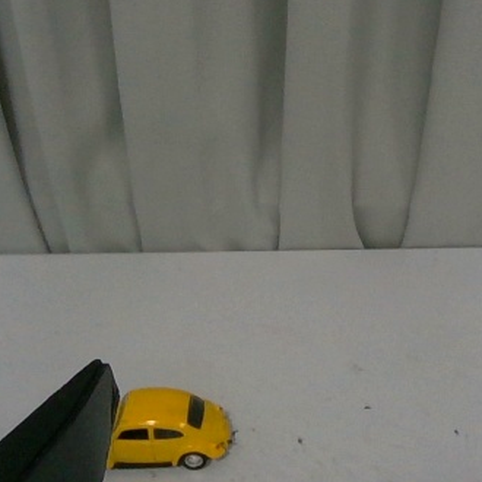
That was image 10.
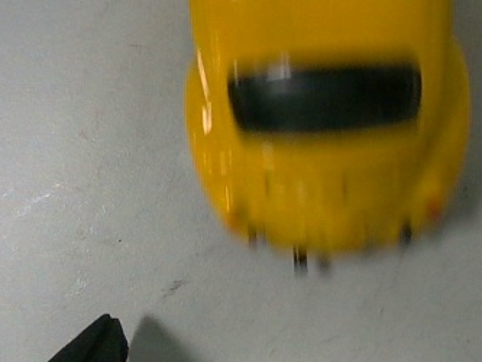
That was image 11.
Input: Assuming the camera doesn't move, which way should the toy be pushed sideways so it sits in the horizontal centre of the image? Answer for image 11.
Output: left
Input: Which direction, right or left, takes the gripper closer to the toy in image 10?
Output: left
